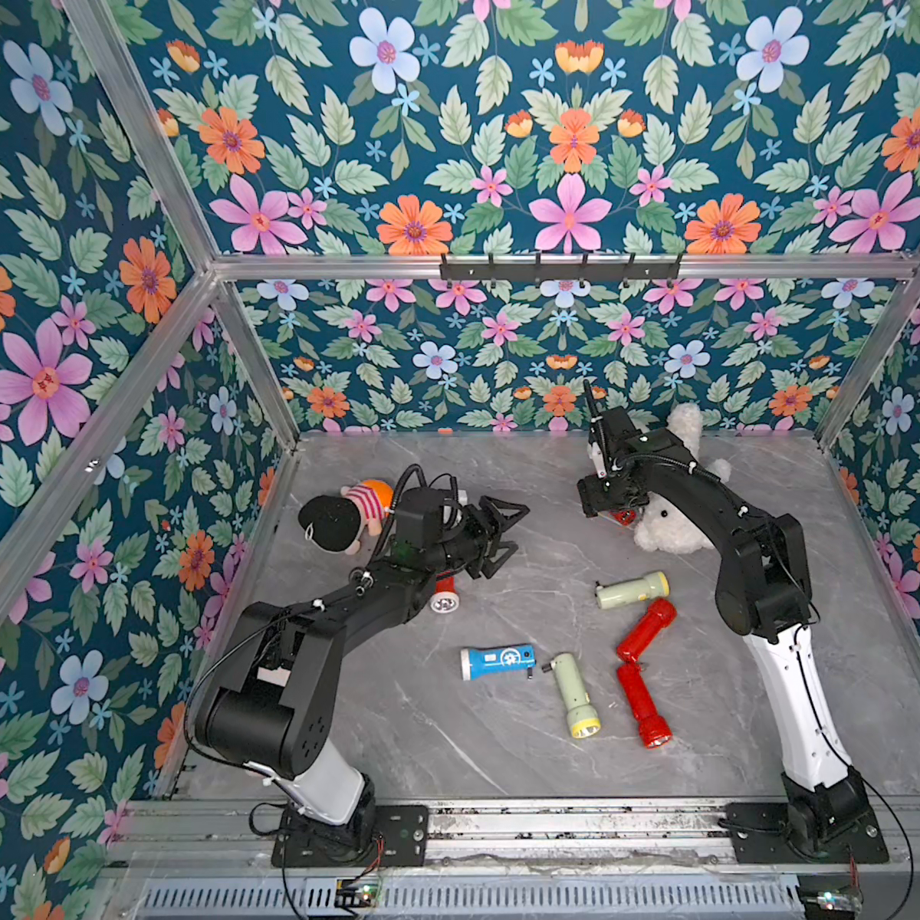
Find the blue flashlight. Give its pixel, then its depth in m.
(472, 662), 0.866 m
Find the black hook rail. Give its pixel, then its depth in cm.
(491, 273), 93.8 cm
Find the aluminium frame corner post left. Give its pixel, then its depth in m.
(111, 50), 0.708 m
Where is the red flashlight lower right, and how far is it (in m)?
(655, 731), 0.810 m
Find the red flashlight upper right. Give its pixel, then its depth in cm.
(661, 613), 92.6 cm
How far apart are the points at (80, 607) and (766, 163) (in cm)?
112.4
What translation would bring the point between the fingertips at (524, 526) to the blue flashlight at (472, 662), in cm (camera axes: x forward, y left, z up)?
-2.3, 7.9, -20.8
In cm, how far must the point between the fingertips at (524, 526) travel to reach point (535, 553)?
16.5
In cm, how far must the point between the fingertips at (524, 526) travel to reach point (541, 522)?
19.6
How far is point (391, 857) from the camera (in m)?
0.733
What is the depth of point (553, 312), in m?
1.038
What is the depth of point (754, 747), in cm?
82.7
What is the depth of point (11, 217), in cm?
61.2
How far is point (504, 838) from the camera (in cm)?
76.3
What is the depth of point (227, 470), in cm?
104.0
